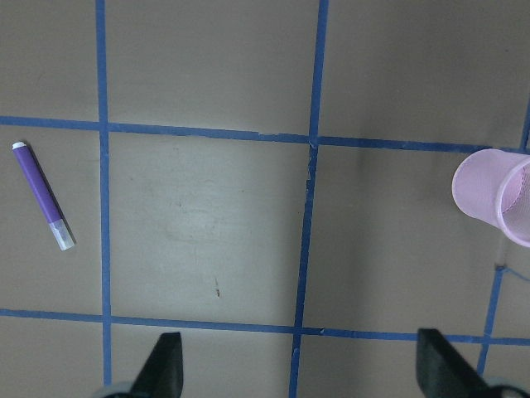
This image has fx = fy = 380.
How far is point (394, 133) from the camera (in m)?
0.438
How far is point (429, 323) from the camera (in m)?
0.484
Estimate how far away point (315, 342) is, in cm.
49.0
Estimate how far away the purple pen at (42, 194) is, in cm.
43.2
